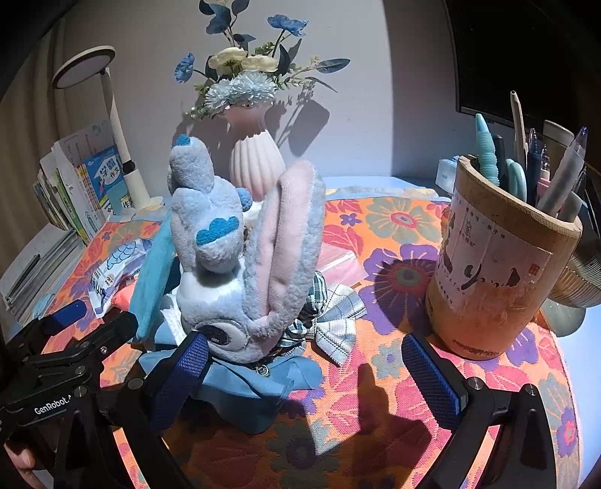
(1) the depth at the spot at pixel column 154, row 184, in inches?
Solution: 20.2 in.
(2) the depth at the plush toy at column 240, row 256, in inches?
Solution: 4.3 in.
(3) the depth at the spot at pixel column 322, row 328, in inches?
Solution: 6.3 in.
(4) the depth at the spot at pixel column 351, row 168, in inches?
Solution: 17.4 in.
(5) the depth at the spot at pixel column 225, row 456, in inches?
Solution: 4.1 in.
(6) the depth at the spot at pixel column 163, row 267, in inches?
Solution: 5.6 in.
